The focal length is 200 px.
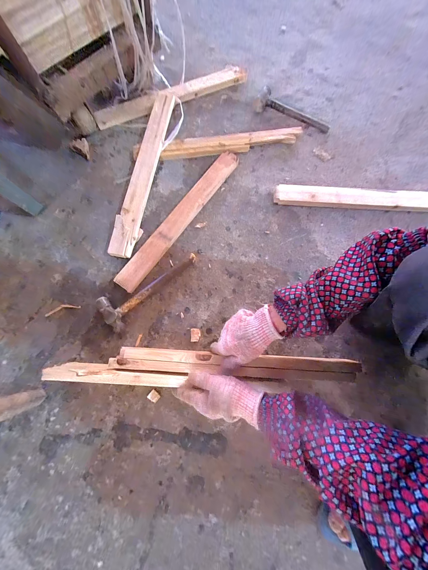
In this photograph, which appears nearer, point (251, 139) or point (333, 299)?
point (333, 299)

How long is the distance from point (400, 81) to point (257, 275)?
0.788 metres

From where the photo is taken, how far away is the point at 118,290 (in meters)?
0.486

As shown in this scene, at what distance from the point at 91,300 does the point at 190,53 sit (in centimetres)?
84.5

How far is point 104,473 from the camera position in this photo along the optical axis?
395 mm

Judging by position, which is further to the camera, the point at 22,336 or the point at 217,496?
the point at 22,336

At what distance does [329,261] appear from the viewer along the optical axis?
498 millimetres

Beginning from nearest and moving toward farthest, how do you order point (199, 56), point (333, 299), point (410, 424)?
point (333, 299)
point (410, 424)
point (199, 56)

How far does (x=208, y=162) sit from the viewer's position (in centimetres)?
58.1

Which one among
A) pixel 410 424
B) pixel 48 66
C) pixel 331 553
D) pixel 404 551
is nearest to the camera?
pixel 404 551

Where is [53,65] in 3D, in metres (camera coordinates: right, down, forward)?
(-0.367, -0.500, 0.457)

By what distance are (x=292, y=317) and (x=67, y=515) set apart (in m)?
0.557

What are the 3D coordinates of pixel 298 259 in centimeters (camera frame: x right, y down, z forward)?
(21.1, -6.5, 50.3)

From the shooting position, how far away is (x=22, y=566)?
0.355m

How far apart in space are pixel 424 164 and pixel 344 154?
21.8 centimetres

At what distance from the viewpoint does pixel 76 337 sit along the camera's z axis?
1.501 feet

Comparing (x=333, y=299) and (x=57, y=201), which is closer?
(x=333, y=299)

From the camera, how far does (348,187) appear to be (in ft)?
1.763

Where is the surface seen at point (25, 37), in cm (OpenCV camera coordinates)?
(-38.8, -51.0, 41.2)

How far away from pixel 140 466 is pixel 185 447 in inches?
3.66

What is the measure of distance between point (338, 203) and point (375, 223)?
0.113 meters

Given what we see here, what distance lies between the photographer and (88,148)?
0.564 meters

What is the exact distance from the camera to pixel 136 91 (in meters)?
0.592
